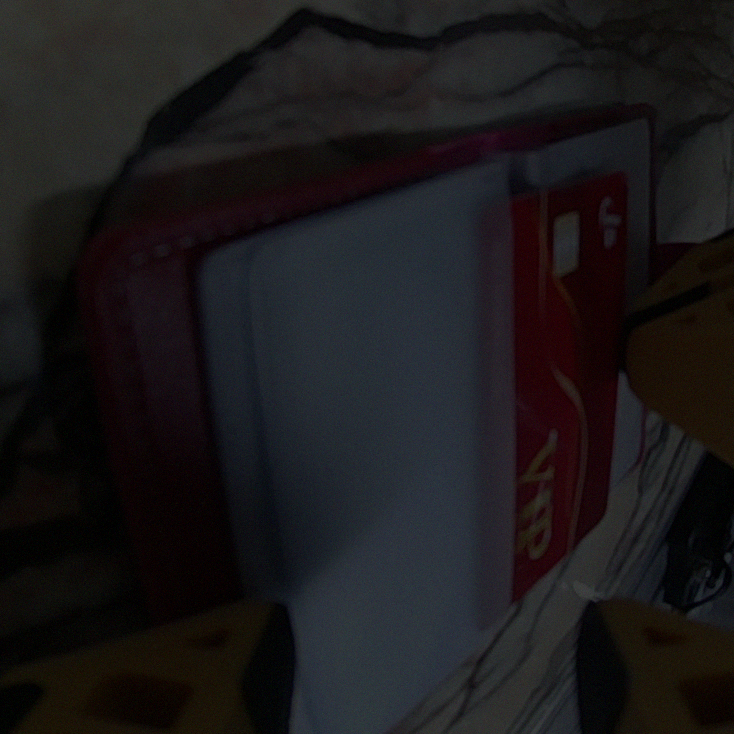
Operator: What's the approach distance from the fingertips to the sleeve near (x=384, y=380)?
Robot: 22 mm.
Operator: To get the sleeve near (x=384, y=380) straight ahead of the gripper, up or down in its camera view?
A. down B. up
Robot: B. up
